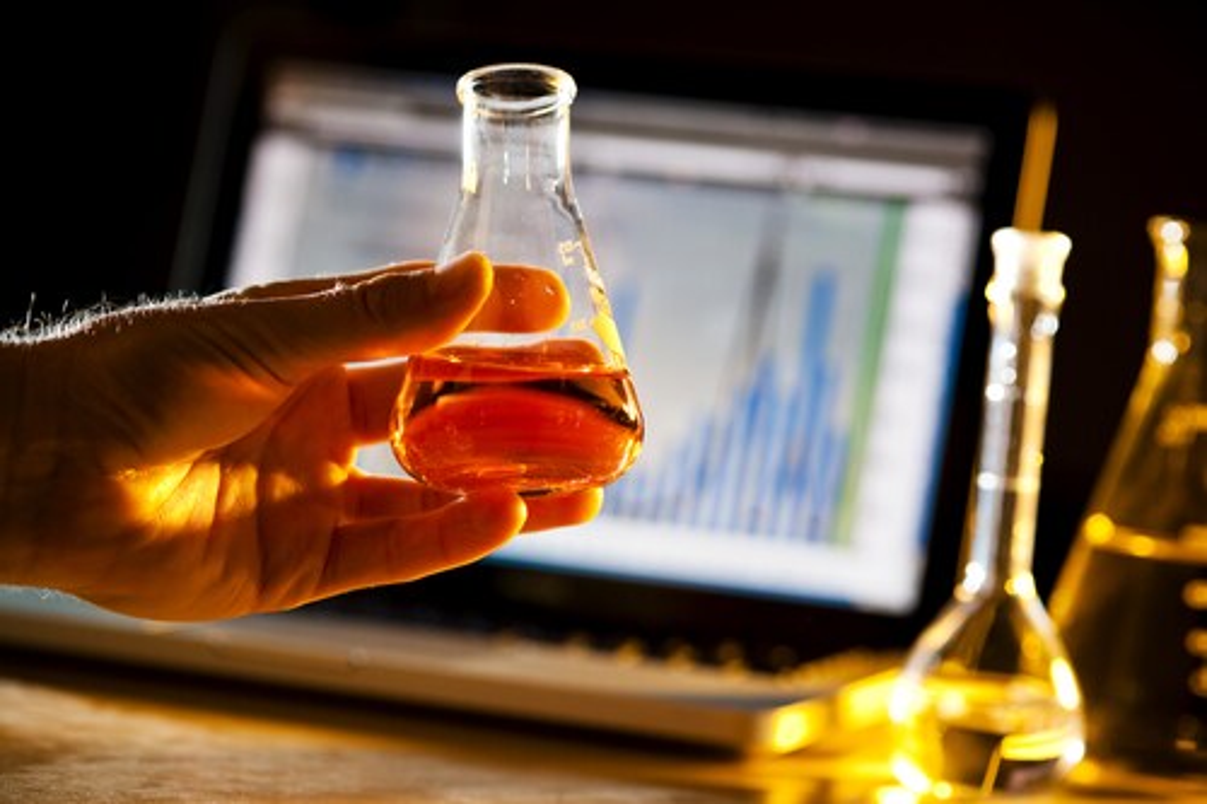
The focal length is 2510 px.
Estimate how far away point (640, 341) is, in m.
0.957
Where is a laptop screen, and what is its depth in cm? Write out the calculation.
Position in the image: (706, 307)
Endpoints: (257, 112), (966, 438)
Size in pixels = √((966 - 257)² + (438 - 112)²) = 780 px
Actual size ≈ 29.4 cm
Depth = focal length · actual size / size in pixels = 2510 · 29.4 / 780 = 94.6 cm
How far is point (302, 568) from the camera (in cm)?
75.3
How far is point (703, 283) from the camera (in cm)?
96.0
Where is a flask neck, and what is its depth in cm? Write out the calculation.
Position in the image: (1012, 414)
Endpoints: (993, 592), (1031, 235)
Size in pixels = √((1031 - 993)² + (592 - 235)²) = 359 px
Actual size ≈ 11.1 cm
Depth = focal length · actual size / size in pixels = 2510 · 11.1 / 359 = 77.6 cm
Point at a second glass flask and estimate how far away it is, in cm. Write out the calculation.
Position in the image: (517, 368)
Endpoints: (522, 63), (522, 493)
Size in pixels = 493 - 63 = 430 px
Actual size ≈ 11.6 cm
Depth = focal length · actual size / size in pixels = 2510 · 11.6 / 430 = 67.7 cm
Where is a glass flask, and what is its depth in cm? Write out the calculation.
Position in the image: (995, 607)
Endpoints: (976, 795), (1034, 235)
Size in pixels = √((1034 - 976)² + (795 - 235)²) = 563 px
Actual size ≈ 16.9 cm
Depth = focal length · actual size / size in pixels = 2510 · 16.9 / 563 = 75.3 cm
